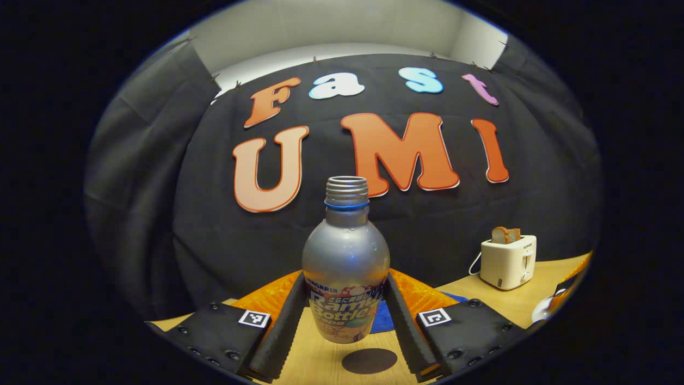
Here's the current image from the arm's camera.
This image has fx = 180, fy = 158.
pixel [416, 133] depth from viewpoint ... 51 cm
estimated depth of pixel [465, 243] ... 45 cm
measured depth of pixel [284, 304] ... 8 cm
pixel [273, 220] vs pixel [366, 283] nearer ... pixel [366, 283]
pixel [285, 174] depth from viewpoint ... 50 cm
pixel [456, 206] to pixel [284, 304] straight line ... 55 cm
